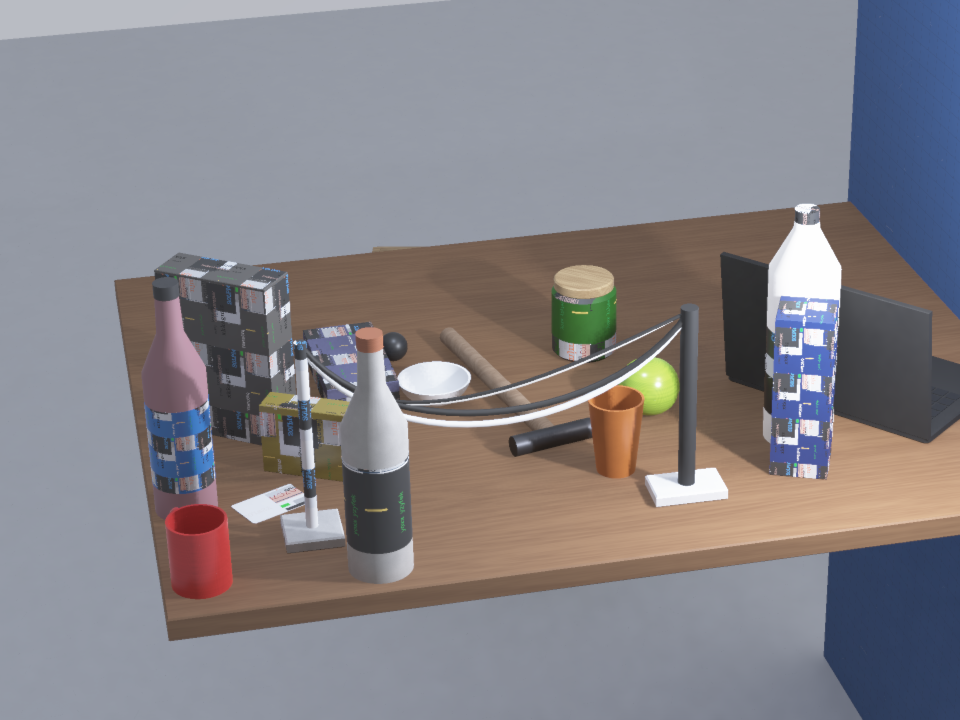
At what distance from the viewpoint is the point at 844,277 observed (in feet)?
10.826

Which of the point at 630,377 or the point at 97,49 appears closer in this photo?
the point at 630,377

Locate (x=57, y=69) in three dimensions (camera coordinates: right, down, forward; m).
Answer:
(-1.267, -0.871, 6.792)

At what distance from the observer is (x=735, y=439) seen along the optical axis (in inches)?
113.16

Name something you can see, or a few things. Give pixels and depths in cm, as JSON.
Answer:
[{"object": "box", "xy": [803, 386], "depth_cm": 272.7}]

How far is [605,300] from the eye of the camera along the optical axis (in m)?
3.037

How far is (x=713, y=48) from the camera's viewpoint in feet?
22.366

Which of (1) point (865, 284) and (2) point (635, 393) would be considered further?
(1) point (865, 284)

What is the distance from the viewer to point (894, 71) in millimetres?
3302

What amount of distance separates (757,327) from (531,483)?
0.385m

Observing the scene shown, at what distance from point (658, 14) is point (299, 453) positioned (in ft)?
14.920

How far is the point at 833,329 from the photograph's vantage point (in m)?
2.685

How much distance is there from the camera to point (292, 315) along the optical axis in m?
3.231

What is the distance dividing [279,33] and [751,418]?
4.371 m

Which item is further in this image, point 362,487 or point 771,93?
point 771,93

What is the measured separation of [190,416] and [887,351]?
864mm

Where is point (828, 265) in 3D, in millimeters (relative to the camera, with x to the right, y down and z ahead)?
(423, -115, 2748)

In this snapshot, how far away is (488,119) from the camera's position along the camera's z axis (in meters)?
6.329
